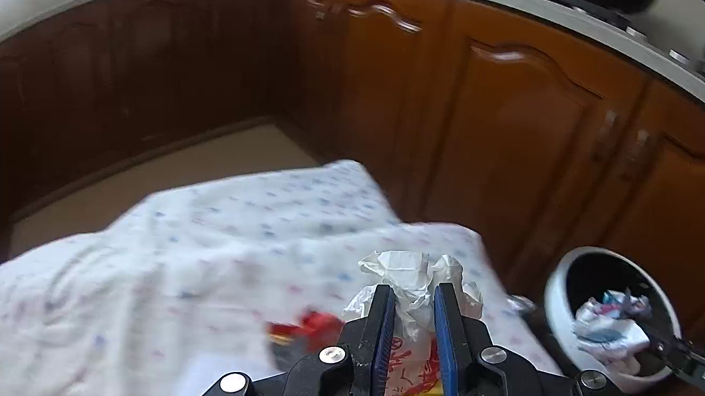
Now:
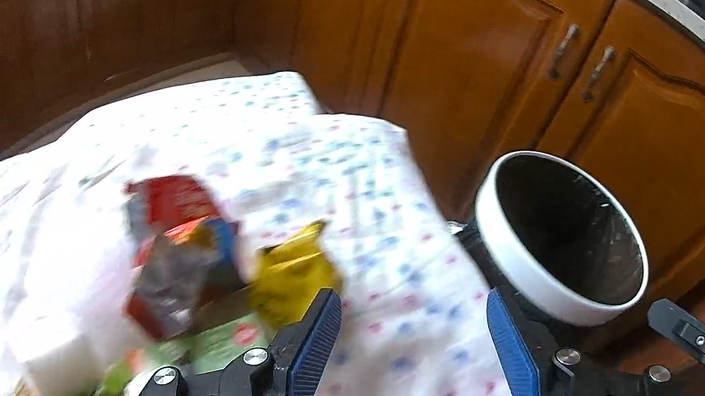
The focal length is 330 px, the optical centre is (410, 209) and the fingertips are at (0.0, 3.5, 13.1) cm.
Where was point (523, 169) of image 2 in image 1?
[589, 265]
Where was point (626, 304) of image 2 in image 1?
[662, 370]
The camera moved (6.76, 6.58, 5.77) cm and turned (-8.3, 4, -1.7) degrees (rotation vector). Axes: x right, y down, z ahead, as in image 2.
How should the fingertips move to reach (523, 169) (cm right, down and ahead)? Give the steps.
Same point in image 1: (589, 265)
Lens distortion: too large to triangulate
Depth ≈ 35.2 cm
Right of the camera ≈ 12.7 cm
Down from the camera ≈ -4.6 cm
From the fingertips = (right, down, depth) − fingertips = (12.7, -4.6, 35.2) − (0.0, 3.5, 13.1) = (12.7, -8.1, 22.1) cm
If I closed now, would that point be between the fingertips? no
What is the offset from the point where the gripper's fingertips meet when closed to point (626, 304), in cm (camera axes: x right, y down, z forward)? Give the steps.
Same point in image 1: (662, 370)
Lens distortion: too large to triangulate
Depth ≈ 23.1 cm
Right of the camera ≈ 18.6 cm
Down from the camera ≈ 8.1 cm
From the fingertips = (right, down, depth) − fingertips = (18.6, 8.1, 23.1) − (0.0, 3.5, 13.1) = (18.6, 4.6, 10.0) cm
If I closed now, would that point be between the fingertips? no
